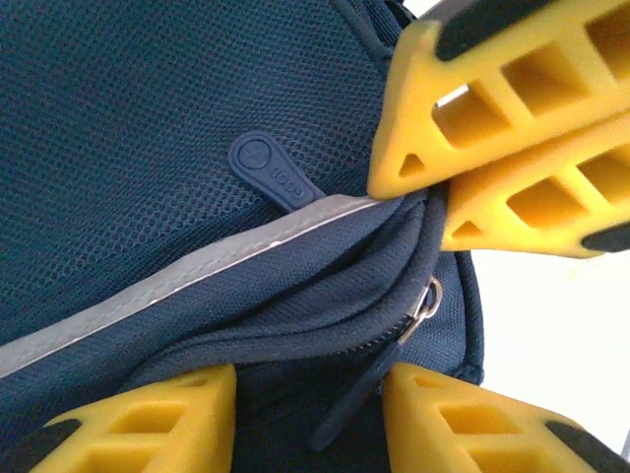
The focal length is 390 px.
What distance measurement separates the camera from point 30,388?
0.08 metres

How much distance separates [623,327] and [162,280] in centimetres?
28.4

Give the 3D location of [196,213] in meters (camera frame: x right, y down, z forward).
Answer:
(-0.027, -0.006, 0.093)

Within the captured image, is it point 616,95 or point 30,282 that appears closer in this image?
point 616,95

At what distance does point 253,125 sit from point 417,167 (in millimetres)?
48

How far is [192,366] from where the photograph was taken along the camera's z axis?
0.08 meters

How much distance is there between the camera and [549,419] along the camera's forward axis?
0.213ft

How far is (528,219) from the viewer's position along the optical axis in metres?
0.07

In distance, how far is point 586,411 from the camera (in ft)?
0.72

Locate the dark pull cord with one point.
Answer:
[345,409]

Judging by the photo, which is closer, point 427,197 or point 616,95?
point 616,95

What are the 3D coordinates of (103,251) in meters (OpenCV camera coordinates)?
(-0.048, 0.003, 0.091)

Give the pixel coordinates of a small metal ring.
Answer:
[425,299]

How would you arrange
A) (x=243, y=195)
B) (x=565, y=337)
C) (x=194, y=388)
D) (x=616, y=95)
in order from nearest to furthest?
1. (x=616, y=95)
2. (x=194, y=388)
3. (x=243, y=195)
4. (x=565, y=337)

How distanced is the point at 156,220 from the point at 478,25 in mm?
76

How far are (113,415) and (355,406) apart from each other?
1.98 inches

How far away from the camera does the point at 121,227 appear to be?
0.09 meters

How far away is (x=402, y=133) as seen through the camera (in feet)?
0.23

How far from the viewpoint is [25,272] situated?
90 mm
